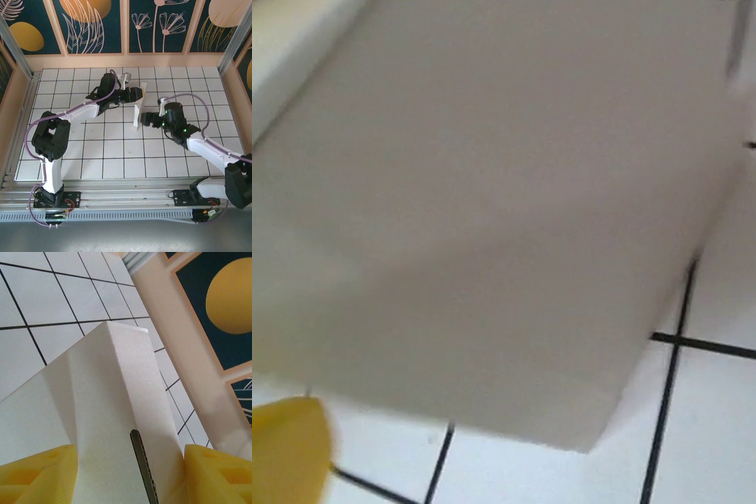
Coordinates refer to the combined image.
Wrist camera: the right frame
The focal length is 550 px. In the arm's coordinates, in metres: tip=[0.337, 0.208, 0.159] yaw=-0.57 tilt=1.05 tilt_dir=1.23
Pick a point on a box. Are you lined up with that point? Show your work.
Box: at (478, 161)
Going straight down, the gripper lands at: (723, 493)
Gap right in the picture: about -0.018 m
Gap up in the picture: about 0.055 m
Picture right, in the arm's axes = (cos(yaw), sin(yaw)) = (cos(-0.57), sin(-0.57)) = (0.842, -0.540)
Picture up, in the arm's axes = (-sin(yaw), cos(yaw)) = (0.540, 0.842)
Move = gap right * picture right + gap up * picture up = -0.018 * (0.842, -0.540) + 0.055 * (0.540, 0.842) = (0.015, 0.056) m
New position = tip + move = (0.337, 0.208) + (0.015, 0.056) = (0.352, 0.264) m
Length of the move = sqrt(0.015^2 + 0.056^2) = 0.058 m
Lined up (within 0.02 m)? 0.058 >= 0.02, so no
